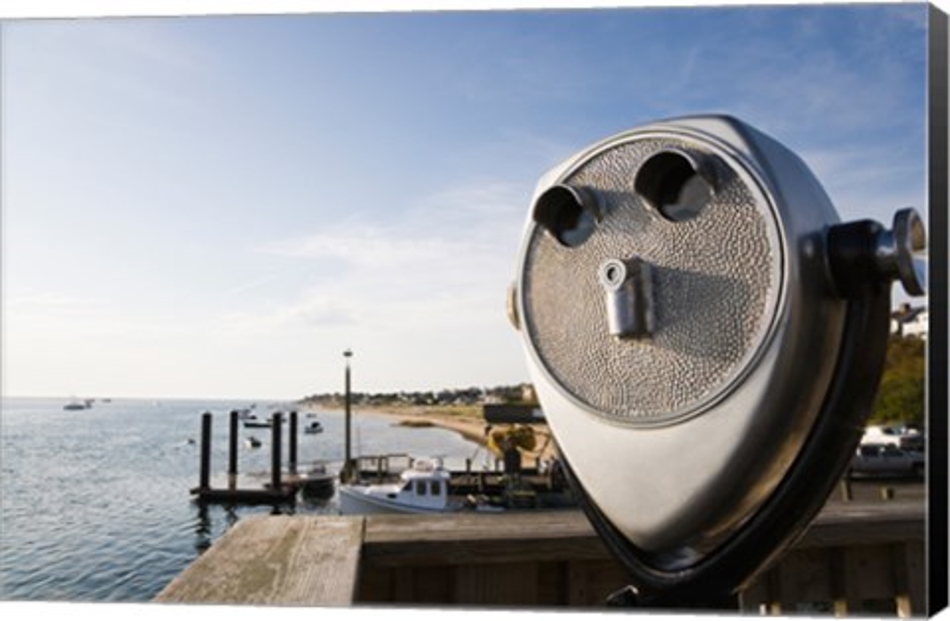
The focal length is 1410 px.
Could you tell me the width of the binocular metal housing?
286 mm.
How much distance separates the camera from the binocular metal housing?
1112 mm.
